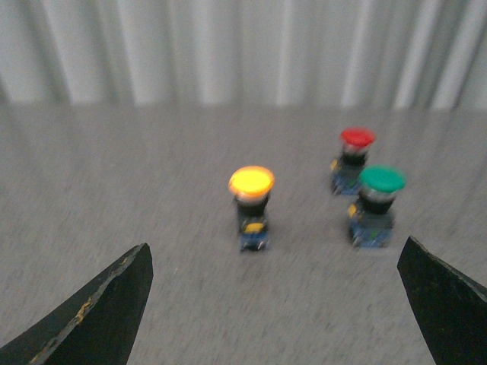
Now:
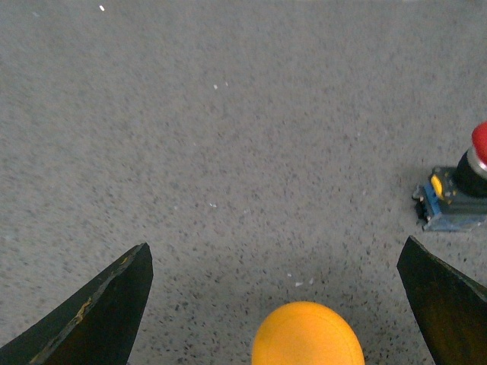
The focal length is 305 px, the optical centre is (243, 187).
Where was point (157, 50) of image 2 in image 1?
[190, 125]
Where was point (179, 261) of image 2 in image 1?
[198, 203]
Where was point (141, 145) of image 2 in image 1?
[179, 161]
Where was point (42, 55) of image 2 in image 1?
[122, 126]
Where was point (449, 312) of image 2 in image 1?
on the gripper
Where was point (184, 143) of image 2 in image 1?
[204, 161]
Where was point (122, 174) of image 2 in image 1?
[168, 172]
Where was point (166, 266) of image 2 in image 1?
[190, 205]
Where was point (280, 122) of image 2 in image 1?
[259, 154]
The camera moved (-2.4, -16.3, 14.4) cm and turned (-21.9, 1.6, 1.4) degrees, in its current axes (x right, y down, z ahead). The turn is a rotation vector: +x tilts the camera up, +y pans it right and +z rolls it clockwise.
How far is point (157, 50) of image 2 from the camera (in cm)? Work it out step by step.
Match in image 1: (190, 125)
Lens distortion: small
With the camera's turn undone = (190, 125) rotated by (21.9, -1.6, -1.4) degrees = (168, -13)
Shift in y = -13 - 50 = -63 px
Pixels from centre = -13 - 187 = -200 px
Depth = (focal length * move down - pixels from centre * move ahead) / shift = (305 * (-16.3) - (-200) * 14.4) / (-63) = (-4971.5 - (-2880)) / (-63) = -2091.5 / (-63) = 33.2 cm
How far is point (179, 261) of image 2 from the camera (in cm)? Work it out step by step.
Match in image 1: (198, 203)
Lens distortion: small
With the camera's turn undone = (198, 203) rotated by (21.9, -1.6, -1.4) degrees = (185, 84)
Shift in y = 84 - 261 = -177 px
Pixels from centre = 84 - 187 = -103 px
Depth = (focal length * move down - pixels from centre * move ahead) / shift = (305 * (-16.3) - (-103) * 14.4) / (-177) = (-4971.5 - (-1483.2)) / (-177) = -3488.3 / (-177) = 19.7 cm
